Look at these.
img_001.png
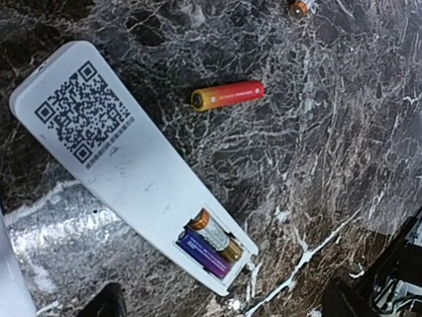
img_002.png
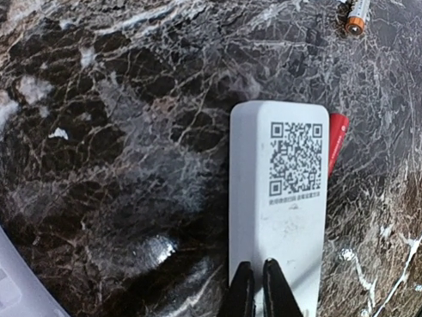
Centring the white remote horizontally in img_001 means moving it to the right.
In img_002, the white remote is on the right.
